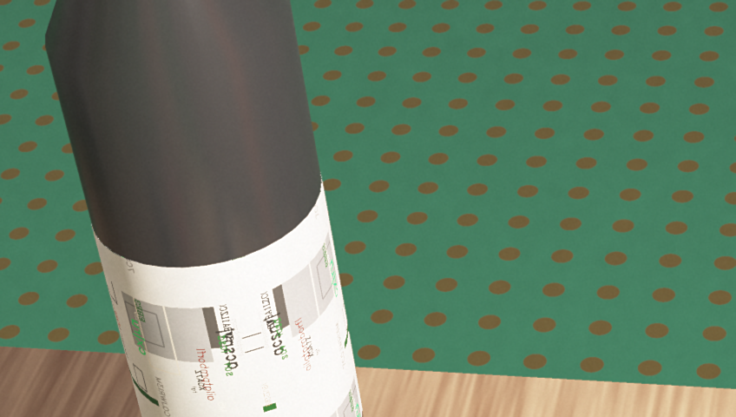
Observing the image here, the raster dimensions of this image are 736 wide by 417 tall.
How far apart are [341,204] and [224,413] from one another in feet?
4.559

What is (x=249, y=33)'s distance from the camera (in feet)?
2.240

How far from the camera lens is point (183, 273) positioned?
0.721 meters

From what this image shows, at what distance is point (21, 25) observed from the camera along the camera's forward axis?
2557 mm

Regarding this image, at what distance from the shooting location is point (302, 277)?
2.435 feet

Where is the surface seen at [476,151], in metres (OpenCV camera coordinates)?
(0.119, -0.062, 2.194)

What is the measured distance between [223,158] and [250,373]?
3.79 inches

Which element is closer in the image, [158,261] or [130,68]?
[130,68]

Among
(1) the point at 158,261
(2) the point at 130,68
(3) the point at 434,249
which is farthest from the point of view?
(3) the point at 434,249

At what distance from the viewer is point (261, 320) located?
73.8cm

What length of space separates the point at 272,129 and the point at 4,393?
279 millimetres

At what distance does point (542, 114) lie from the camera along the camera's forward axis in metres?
2.237

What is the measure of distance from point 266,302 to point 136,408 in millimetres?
186

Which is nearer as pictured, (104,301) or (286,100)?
(286,100)

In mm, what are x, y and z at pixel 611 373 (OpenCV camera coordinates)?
(227, 154, 1870)

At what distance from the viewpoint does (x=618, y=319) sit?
1.933m

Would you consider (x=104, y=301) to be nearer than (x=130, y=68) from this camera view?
No

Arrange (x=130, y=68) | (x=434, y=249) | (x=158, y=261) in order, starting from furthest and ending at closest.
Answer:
(x=434, y=249), (x=158, y=261), (x=130, y=68)

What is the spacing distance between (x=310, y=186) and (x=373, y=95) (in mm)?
1585

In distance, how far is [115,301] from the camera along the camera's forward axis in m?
0.758

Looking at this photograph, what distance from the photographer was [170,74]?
26.51 inches

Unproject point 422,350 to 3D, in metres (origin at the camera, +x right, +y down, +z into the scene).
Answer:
(0.052, 0.137, 1.933)

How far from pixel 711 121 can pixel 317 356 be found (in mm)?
1480
